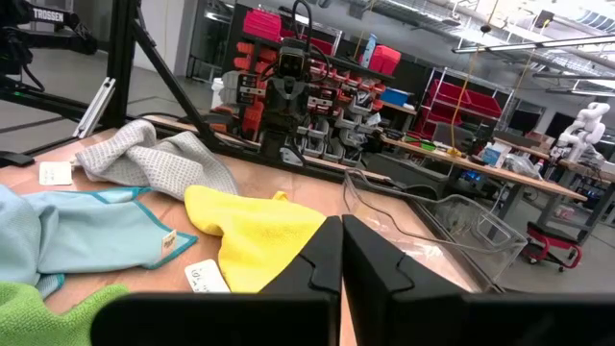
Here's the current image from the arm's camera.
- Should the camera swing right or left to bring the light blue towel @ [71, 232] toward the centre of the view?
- left
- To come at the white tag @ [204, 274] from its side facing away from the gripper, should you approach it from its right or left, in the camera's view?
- left
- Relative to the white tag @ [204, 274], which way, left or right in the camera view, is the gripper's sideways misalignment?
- right
